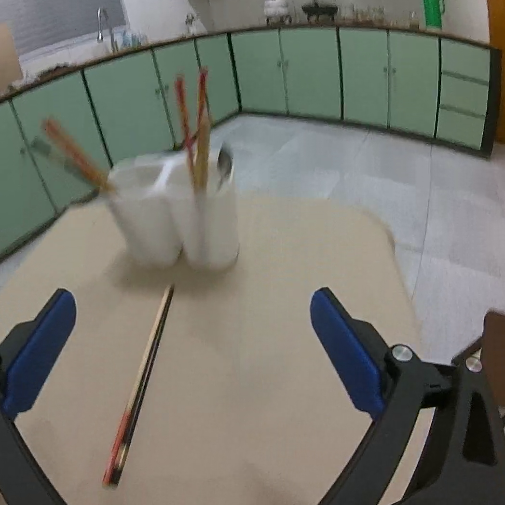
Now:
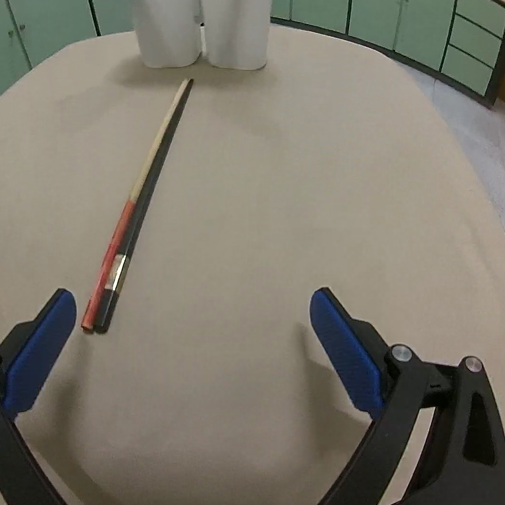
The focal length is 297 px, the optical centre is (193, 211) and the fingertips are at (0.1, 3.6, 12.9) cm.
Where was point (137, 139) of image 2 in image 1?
[130, 354]
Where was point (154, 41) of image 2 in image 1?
[140, 248]
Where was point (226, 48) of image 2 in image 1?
[200, 253]
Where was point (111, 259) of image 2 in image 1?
[117, 447]
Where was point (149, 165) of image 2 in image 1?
[139, 382]
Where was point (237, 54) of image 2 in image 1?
[209, 254]
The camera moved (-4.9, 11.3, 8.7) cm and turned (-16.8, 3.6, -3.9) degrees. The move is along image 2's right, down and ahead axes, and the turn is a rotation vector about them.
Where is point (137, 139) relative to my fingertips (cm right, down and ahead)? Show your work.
In image 1: (130, 354)
Lens distortion: too large to triangulate
Depth ≈ 22.0 cm
Right of the camera ≈ -4.3 cm
Down from the camera ≈ -5.5 cm
Offset = (right, down, depth) − fingertips = (-4.3, -5.5, 22.0) − (0.1, 3.6, 12.9) = (-4.4, -9.1, 9.1) cm
Between the fingers? no
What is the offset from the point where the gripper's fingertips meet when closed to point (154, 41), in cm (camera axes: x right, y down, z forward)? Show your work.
In image 1: (140, 248)
Lens distortion: too large to triangulate
Depth ≈ 27.6 cm
Right of the camera ≈ -4.2 cm
Down from the camera ≈ -18.1 cm
Offset = (right, down, depth) − fingertips = (-4.2, -18.1, 27.6) − (0.1, 3.6, 12.9) = (-4.3, -21.7, 14.7) cm
Between the fingers? no
